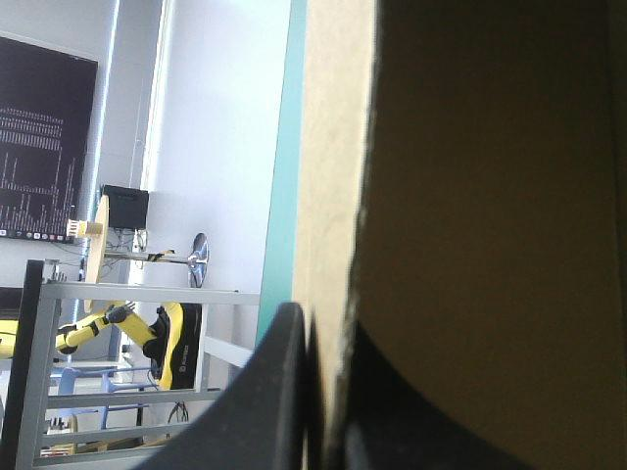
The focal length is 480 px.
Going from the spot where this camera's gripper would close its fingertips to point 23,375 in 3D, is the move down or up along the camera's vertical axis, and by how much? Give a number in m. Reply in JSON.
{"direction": "down", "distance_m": 0.294}

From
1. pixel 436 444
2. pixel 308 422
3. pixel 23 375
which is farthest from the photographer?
pixel 23 375

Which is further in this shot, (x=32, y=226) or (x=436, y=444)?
(x=32, y=226)

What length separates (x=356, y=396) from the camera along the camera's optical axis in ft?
0.25

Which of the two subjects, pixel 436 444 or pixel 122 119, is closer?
pixel 436 444

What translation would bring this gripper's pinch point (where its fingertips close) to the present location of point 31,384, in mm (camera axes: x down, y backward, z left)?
(313, -851, 552)

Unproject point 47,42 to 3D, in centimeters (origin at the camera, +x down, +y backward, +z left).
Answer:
(-134.1, -389.3, 208.2)

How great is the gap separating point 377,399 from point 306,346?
2.6 centimetres

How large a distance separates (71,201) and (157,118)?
100.8 cm

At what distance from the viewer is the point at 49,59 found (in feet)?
12.78

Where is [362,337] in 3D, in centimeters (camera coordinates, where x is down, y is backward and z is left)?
(2.5, -9.6, -1.1)

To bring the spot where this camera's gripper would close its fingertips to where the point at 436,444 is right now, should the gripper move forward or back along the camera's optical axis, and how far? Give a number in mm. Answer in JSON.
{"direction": "back", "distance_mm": 58}

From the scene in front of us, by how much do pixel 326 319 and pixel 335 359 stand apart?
0.01m

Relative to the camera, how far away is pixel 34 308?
3.304 ft

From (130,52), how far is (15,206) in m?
1.59

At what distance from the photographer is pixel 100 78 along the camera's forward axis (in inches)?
160.83

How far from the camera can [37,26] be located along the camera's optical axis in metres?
3.86

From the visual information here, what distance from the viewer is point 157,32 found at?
4363 millimetres

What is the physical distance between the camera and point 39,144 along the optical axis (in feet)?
12.56

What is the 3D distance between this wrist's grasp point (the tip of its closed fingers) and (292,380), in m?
0.04

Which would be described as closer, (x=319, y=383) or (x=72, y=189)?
(x=319, y=383)

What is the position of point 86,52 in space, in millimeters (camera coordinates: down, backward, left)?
(-1312, -4039, 1839)

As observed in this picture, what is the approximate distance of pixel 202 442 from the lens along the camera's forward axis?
6.4cm

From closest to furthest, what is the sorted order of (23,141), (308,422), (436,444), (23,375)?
(436,444), (308,422), (23,375), (23,141)

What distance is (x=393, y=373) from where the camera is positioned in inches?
3.28

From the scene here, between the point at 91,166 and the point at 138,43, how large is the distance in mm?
1170

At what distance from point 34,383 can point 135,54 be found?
381.5 centimetres
